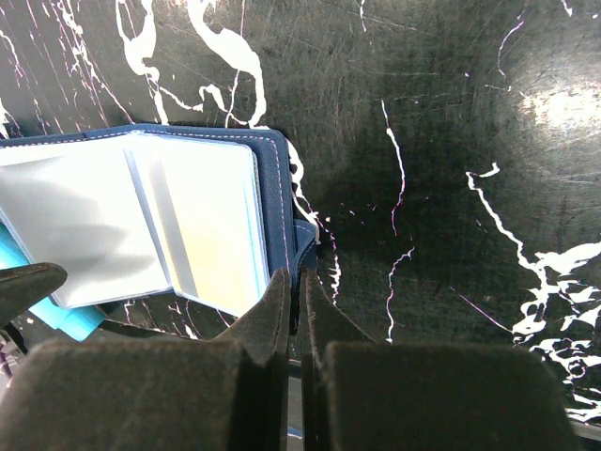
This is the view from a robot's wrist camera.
closest to lens, the point at (32,197) or the point at (553,166): the point at (553,166)
distance camera to the point at (89,209): 0.186 m
farther object (the point at (191,258) | the point at (358,175)): the point at (191,258)
